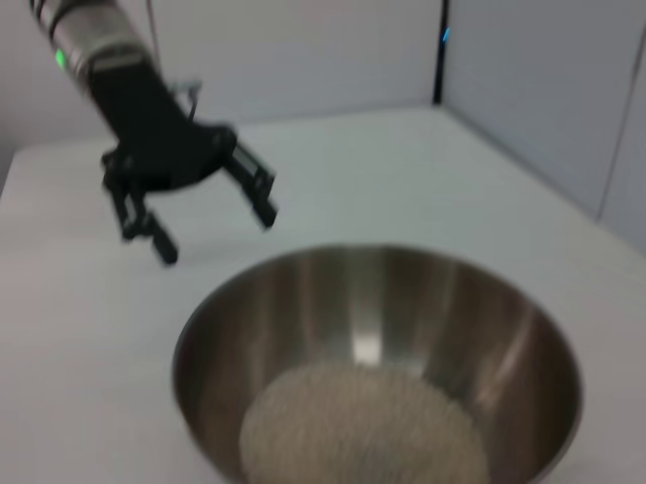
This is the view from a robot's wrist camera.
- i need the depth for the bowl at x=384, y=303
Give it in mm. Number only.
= 432
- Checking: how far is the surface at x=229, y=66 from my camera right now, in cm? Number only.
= 80
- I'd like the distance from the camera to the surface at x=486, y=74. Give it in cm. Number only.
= 79
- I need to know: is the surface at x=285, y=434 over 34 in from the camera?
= No
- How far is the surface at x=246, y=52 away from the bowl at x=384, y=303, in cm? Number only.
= 49
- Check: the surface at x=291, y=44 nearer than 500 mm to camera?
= No
